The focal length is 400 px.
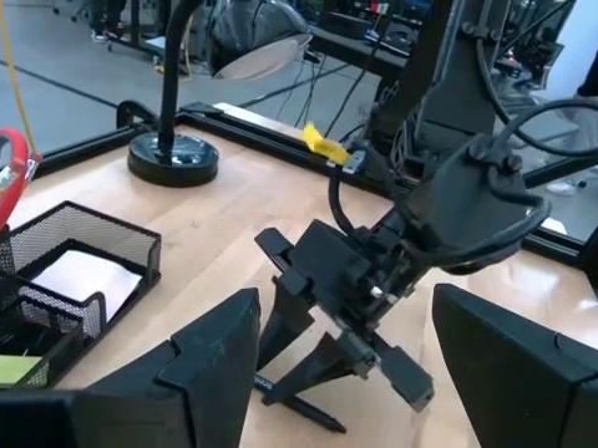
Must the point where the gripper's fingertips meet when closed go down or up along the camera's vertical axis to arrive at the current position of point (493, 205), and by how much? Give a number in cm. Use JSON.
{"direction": "up", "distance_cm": 3.1}

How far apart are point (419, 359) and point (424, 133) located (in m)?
0.214

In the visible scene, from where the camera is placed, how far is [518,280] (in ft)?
1.786

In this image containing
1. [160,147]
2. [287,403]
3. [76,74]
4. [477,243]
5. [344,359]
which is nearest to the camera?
[477,243]

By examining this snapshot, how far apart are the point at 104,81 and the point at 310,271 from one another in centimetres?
381.5

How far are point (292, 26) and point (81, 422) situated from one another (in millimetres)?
466

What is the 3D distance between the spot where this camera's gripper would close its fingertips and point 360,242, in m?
0.188

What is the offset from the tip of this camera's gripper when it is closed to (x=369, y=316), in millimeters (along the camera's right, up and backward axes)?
(39, -47, -183)

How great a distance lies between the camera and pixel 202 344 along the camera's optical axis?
0.072 m

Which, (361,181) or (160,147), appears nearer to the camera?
(160,147)

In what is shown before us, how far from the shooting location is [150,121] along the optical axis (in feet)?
2.204

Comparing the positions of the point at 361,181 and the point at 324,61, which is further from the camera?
the point at 324,61

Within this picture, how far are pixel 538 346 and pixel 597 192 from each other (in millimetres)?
4377

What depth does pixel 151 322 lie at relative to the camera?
0.353 meters

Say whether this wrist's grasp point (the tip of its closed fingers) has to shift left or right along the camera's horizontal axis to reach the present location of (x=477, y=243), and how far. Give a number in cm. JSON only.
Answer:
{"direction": "right", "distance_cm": 9.0}

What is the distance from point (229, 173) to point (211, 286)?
259 mm

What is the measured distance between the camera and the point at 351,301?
0.286 m

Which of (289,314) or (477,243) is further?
(289,314)

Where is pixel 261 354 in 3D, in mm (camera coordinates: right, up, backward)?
(-30, -103, -319)

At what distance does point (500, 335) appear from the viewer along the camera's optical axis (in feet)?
0.242

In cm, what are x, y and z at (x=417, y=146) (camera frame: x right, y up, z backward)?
(9.1, 5.9, -30.6)

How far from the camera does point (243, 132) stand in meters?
0.743

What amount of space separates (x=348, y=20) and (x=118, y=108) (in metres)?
0.823

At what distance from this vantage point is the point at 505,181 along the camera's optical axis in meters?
0.241

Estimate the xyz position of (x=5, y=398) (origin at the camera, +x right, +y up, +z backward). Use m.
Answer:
(-0.026, -0.015, -0.035)

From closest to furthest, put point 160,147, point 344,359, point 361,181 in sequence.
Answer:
point 344,359 → point 160,147 → point 361,181

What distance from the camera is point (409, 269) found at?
28.1cm
